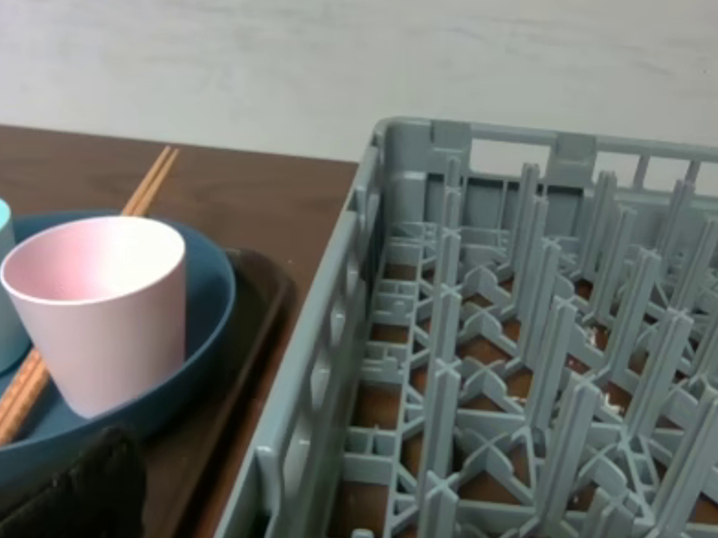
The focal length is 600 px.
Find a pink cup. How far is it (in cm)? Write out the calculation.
Pixel: (94, 276)
Opposite edges: (72, 222), (156, 384)
Apparent size = sqrt((156 - 72)**2 + (384 - 222)**2) = 182 px
Physical size ~ 9.2 cm
Distance = focal length * physical size / apparent size = 600 * 9.2 / 182 = 30.3 cm
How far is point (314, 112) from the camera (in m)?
0.600
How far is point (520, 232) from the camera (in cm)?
43.1
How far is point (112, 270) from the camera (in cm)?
30.8
